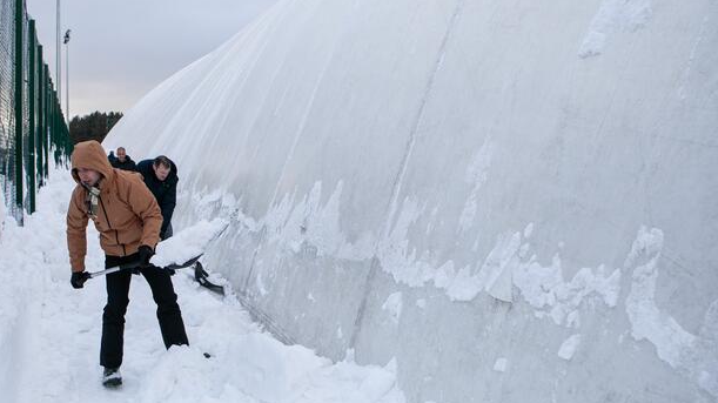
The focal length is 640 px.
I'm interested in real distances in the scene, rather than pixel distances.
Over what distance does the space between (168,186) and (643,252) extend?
5446 mm

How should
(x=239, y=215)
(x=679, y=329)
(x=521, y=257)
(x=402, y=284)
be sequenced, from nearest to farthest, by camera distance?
(x=679, y=329) < (x=521, y=257) < (x=402, y=284) < (x=239, y=215)

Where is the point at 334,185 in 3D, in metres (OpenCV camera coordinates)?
(-0.19, -0.12, 4.78)

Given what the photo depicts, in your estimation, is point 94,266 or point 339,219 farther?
point 94,266

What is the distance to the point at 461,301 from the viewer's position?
10.1 ft

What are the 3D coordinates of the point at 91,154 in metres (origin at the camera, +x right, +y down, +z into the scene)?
(-1.67, -0.29, 3.88)

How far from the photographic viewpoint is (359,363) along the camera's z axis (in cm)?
366

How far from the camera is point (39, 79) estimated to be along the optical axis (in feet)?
44.7

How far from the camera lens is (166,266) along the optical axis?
4440mm

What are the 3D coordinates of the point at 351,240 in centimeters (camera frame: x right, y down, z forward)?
(-5, 25, 421)

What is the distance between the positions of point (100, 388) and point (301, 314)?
139 cm

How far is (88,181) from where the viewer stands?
13.0 ft

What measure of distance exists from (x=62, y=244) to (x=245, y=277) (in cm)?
422

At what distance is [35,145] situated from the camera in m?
11.5

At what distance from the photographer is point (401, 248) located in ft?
12.0

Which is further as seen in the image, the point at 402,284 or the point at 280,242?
the point at 280,242

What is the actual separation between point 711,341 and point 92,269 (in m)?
6.55

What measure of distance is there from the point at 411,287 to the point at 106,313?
2.10 m

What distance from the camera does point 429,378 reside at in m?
3.11

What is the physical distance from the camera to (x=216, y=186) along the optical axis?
26.8 ft

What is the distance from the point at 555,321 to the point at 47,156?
54.4 feet

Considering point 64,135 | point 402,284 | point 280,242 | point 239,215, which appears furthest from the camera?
point 64,135
